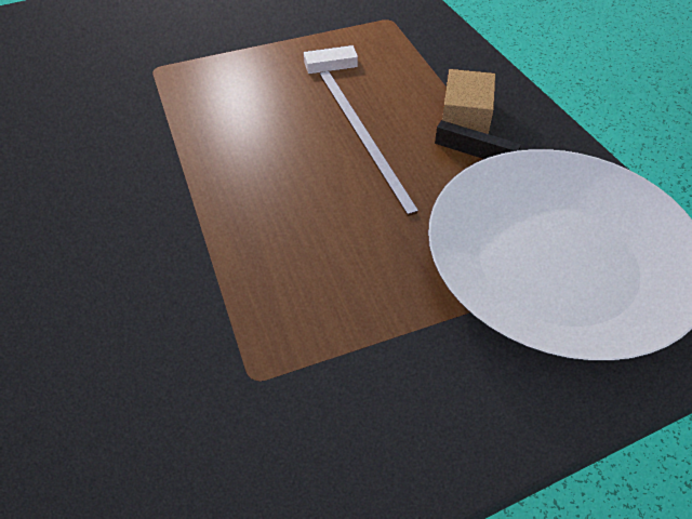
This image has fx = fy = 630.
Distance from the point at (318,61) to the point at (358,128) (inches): 5.4 inches
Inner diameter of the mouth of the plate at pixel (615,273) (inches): 10.3 inches
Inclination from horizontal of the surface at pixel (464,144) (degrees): 90°
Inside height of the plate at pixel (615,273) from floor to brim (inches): 1.2 inches
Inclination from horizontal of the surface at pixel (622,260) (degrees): 0°
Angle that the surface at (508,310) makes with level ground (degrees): 23°
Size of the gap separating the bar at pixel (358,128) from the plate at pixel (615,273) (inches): 1.3 inches
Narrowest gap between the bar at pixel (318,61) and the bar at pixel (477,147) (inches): 6.9 inches
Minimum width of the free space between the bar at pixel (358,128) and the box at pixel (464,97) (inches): 3.3 inches
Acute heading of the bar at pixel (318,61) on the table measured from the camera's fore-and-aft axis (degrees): 77°
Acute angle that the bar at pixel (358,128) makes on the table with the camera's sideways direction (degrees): 69°
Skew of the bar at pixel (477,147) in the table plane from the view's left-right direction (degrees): 27°
